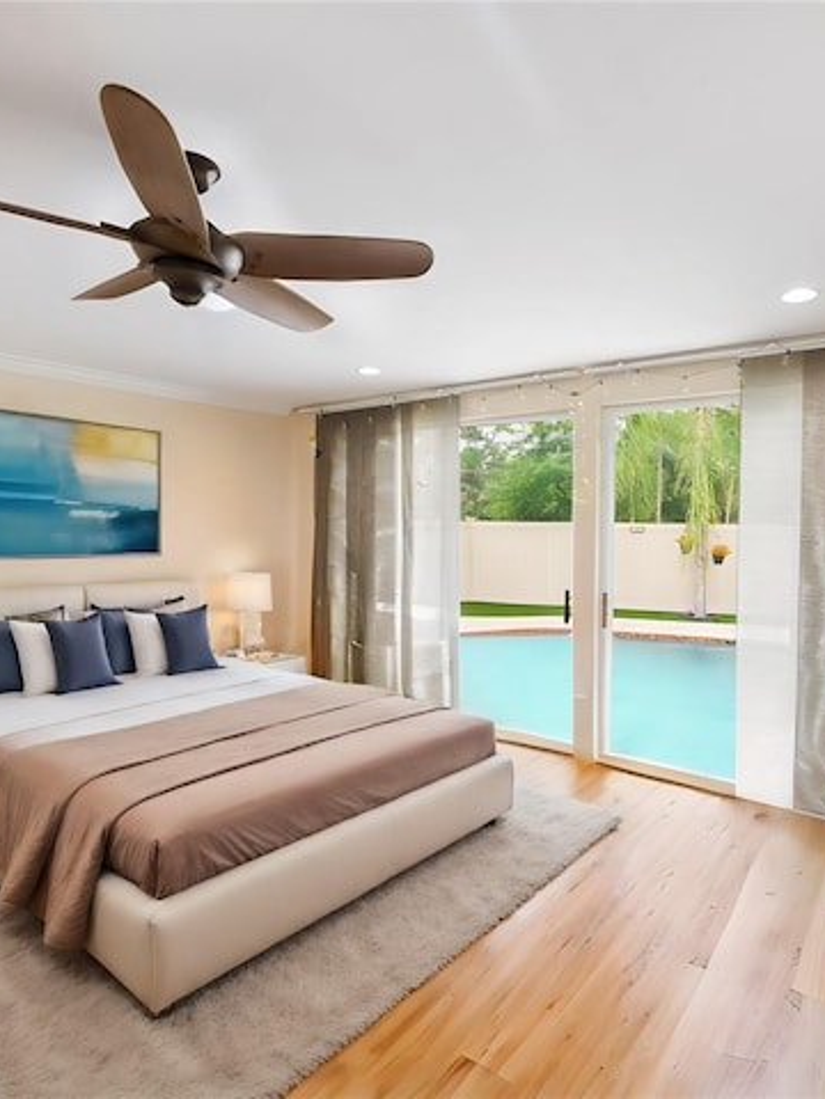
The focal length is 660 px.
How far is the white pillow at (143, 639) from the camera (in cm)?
408.6
